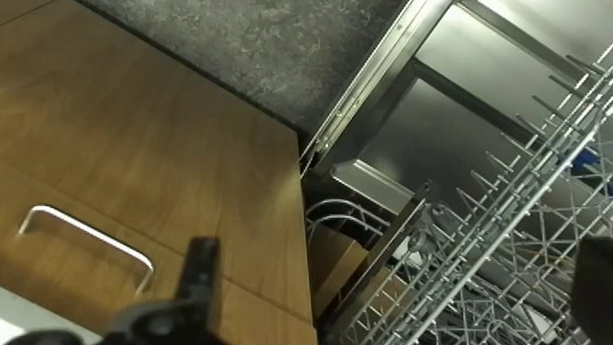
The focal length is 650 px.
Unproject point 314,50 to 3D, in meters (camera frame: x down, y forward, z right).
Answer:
(-0.237, 1.271, 0.015)

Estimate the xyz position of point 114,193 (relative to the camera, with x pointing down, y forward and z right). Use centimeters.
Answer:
(2.1, 64.3, -19.3)

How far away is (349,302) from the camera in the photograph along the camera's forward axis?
0.752 metres

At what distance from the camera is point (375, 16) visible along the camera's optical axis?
1249mm

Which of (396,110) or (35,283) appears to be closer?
(35,283)

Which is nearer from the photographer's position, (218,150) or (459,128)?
(218,150)

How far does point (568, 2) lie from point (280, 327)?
0.717 metres

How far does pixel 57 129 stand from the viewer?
0.692m

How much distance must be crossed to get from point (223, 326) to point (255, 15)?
2.670 feet

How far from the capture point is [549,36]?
1.046m

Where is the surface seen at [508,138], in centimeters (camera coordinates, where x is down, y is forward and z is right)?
(-5.5, 108.1, 32.5)

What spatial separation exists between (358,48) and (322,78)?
88 mm

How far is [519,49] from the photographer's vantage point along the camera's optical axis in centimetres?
105.1

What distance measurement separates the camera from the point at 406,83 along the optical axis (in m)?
1.071

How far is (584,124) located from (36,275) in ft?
1.530

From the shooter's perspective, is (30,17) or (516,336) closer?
(516,336)

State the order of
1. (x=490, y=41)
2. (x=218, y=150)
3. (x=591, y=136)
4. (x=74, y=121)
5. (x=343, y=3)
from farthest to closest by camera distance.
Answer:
1. (x=343, y=3)
2. (x=490, y=41)
3. (x=218, y=150)
4. (x=74, y=121)
5. (x=591, y=136)

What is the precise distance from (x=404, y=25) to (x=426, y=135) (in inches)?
7.58

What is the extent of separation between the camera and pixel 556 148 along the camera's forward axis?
0.576 metres

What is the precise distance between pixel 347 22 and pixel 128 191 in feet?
2.329

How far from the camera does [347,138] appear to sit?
3.613 ft

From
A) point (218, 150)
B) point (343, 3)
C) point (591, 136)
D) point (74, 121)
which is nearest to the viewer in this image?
point (591, 136)

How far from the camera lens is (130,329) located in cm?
11.3
